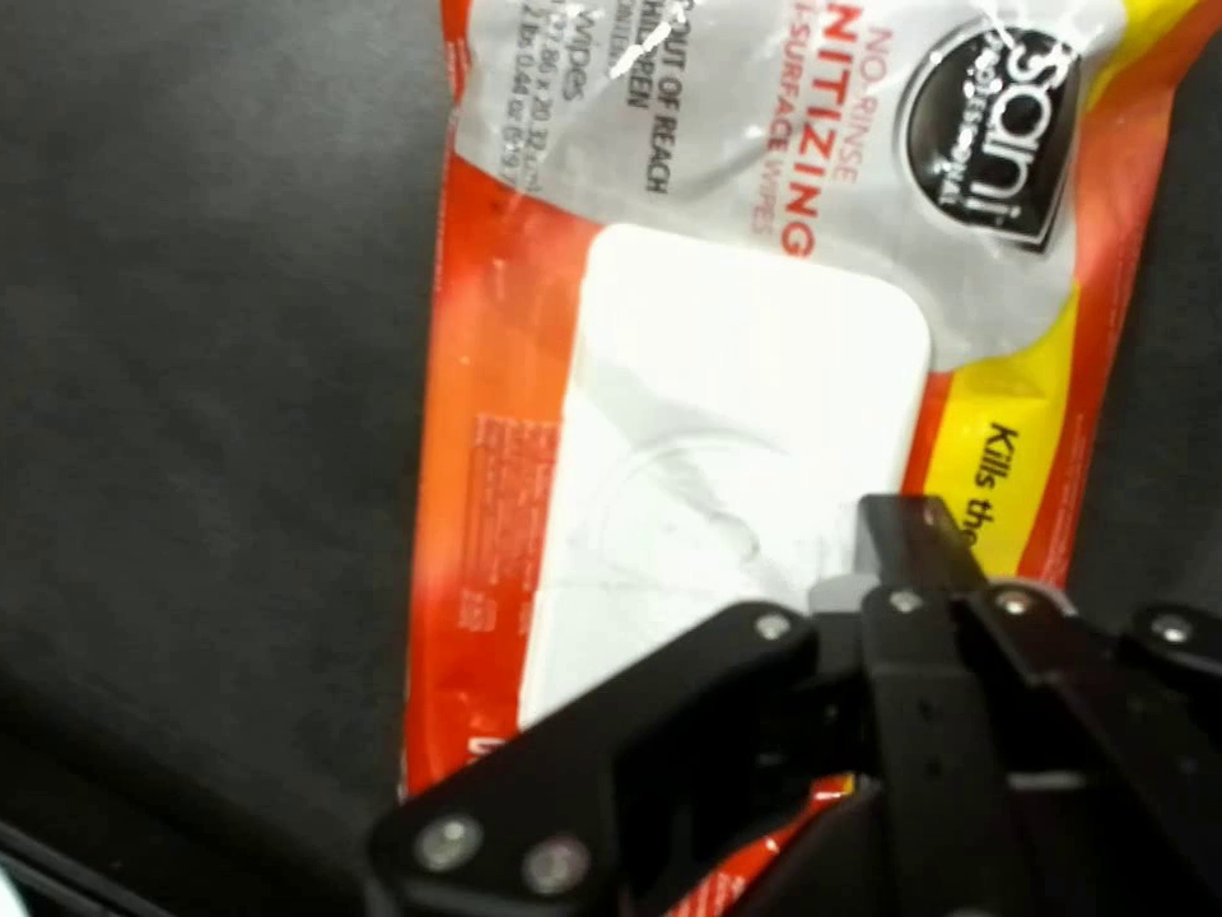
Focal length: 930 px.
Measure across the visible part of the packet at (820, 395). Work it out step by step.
Real size: about 12.9 cm
Opposite edges: (427, 395), (1101, 395)
Apparent size = 1101 - 427 = 674 px
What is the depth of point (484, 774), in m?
0.092
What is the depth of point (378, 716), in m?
0.252
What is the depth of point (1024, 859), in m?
0.075
